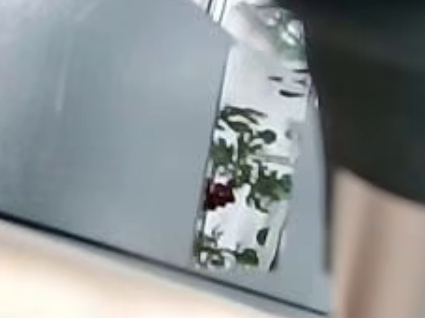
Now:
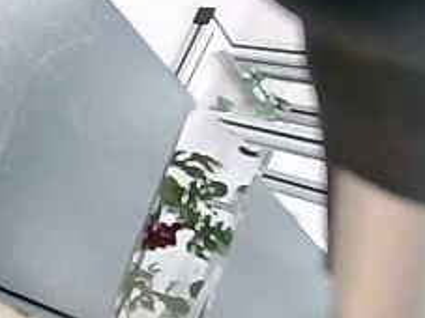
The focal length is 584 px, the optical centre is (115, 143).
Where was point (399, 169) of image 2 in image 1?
on the gripper
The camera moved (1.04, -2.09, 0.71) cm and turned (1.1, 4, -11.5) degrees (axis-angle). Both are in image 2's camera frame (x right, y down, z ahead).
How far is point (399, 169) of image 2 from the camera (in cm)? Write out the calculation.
In image 1: it moves with the camera, so can't triangulate
Depth ≈ 6.8 cm
